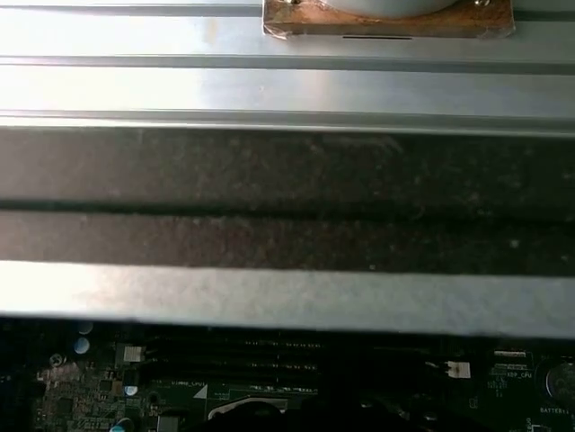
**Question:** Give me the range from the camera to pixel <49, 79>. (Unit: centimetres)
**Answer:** 23.3 centimeters

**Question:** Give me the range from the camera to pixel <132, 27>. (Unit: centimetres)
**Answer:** 24.0 centimeters

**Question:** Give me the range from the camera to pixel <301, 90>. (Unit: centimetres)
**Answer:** 22.8 centimeters

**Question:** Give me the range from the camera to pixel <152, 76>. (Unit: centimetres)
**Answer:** 23.2 centimeters

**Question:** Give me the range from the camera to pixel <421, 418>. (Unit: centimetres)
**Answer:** 16.4 centimeters

